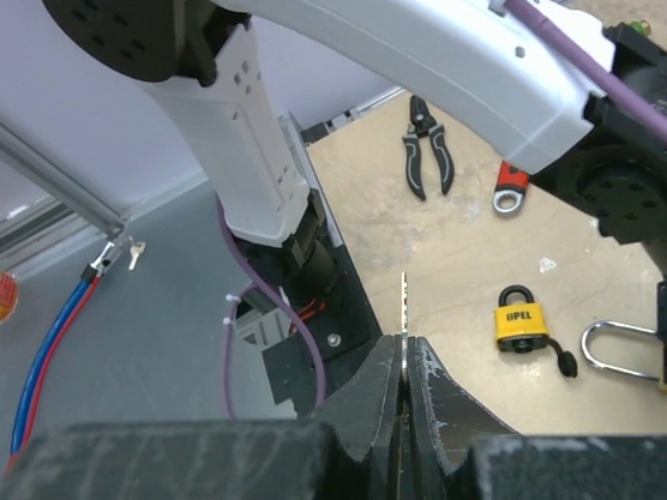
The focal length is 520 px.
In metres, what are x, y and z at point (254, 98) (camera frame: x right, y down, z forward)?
(-0.049, -0.097, 0.348)

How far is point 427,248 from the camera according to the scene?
0.56m

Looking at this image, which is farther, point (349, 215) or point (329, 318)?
point (349, 215)

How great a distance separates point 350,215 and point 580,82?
0.44 meters

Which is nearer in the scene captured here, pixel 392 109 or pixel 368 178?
pixel 368 178

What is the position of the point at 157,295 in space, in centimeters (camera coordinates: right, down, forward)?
(-21.6, 5.7, 69.0)

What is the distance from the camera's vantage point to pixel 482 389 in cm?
46.1

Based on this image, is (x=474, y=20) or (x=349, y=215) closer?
(x=474, y=20)

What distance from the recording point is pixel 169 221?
0.76m

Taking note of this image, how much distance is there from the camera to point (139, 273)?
727 millimetres

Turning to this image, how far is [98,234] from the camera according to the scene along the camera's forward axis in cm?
80.5

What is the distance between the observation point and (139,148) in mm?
750

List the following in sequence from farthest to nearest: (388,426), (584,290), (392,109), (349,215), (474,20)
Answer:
1. (392,109)
2. (349,215)
3. (584,290)
4. (474,20)
5. (388,426)

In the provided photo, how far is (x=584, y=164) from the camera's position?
22.8 cm

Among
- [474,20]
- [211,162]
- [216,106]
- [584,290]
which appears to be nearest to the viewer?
[474,20]

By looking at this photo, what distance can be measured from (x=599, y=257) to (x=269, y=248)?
12.30 inches

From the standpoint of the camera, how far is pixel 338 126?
2.502 feet

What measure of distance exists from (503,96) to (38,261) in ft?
2.60

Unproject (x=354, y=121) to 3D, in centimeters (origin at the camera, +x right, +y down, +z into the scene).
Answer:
(3.1, -17.7, 72.4)

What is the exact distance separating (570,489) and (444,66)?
21.3 centimetres

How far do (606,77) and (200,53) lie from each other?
19.5cm

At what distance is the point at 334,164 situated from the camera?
2.283 ft
